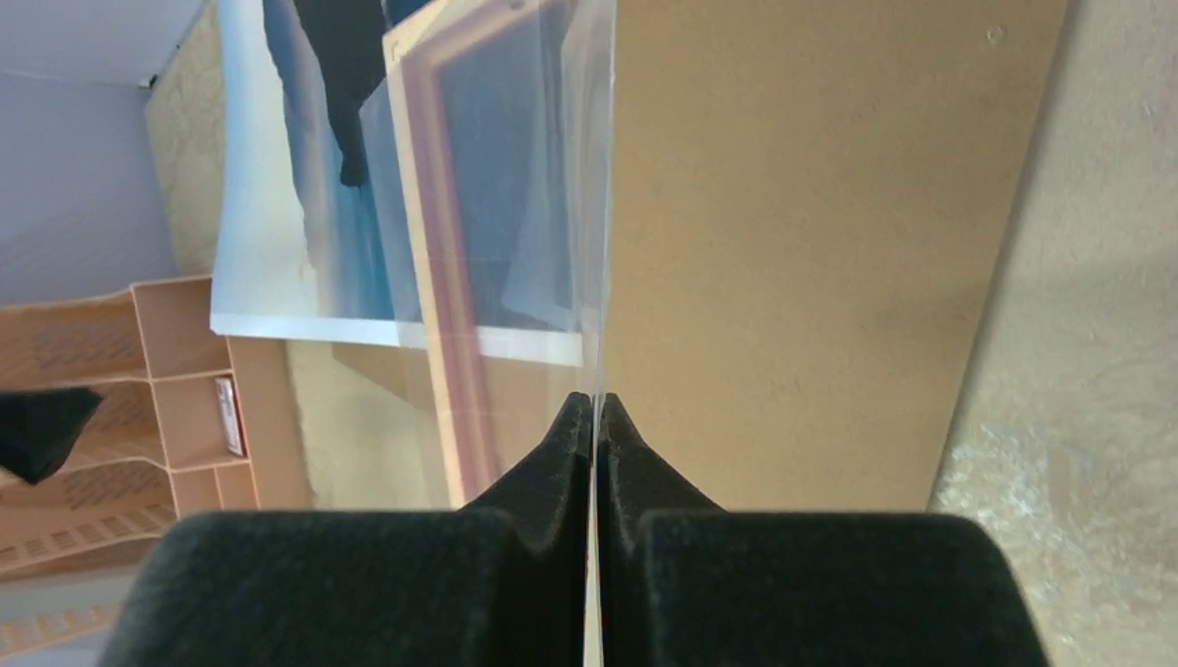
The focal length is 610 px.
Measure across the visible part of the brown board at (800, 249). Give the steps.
Real size: about 14.1 cm
Edges: (611, 242), (997, 258)
Apparent size = sqrt((997 - 611)^2 + (258 - 242)^2) = 386 px
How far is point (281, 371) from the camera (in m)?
0.54
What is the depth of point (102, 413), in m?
0.68
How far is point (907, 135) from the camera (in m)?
0.18
